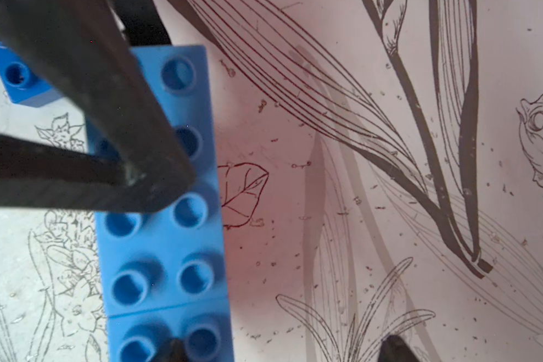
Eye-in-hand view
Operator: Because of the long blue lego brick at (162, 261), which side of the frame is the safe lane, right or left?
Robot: right
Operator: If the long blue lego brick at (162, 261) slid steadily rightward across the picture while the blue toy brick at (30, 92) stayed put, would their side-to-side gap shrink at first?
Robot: no
